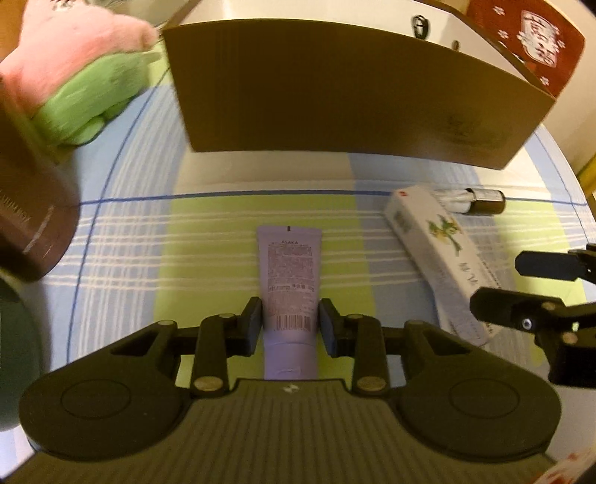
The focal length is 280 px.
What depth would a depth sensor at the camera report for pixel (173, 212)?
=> ~0.200m
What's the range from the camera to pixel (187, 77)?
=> ~0.157m
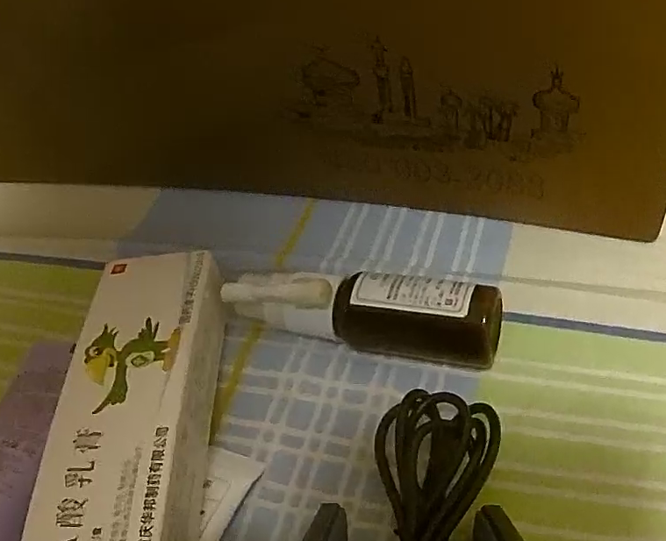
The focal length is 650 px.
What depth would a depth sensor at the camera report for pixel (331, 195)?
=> ~0.248m
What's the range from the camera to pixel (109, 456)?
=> ~0.156m
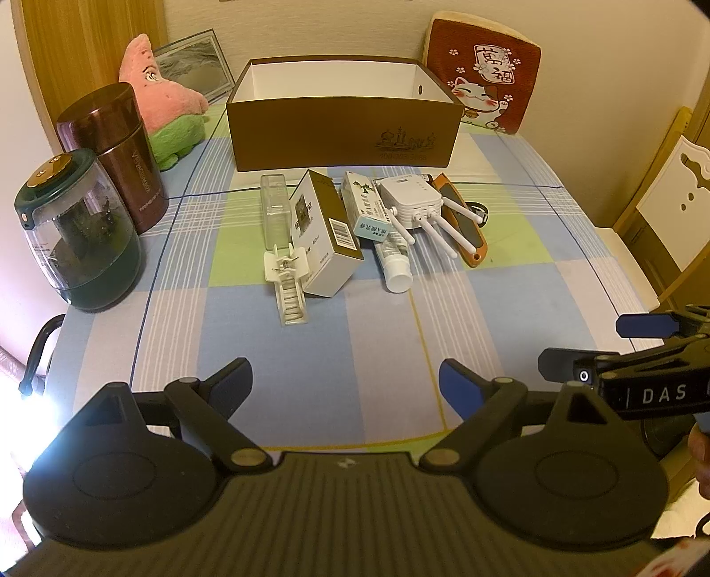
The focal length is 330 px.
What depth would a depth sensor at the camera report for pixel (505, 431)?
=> ~0.074m
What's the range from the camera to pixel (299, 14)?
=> ~0.585m
